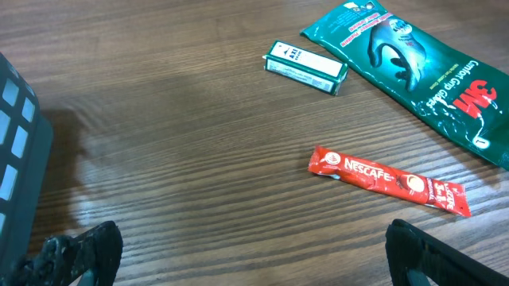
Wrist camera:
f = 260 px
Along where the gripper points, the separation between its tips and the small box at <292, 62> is 24 cm.
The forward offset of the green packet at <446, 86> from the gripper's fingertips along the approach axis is 23 cm.
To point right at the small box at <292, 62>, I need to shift 4 cm right and 3 cm up.
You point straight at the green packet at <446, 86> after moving 23 cm right and 0 cm up.
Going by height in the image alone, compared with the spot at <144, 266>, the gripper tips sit higher.
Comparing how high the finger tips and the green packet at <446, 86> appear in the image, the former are lower.
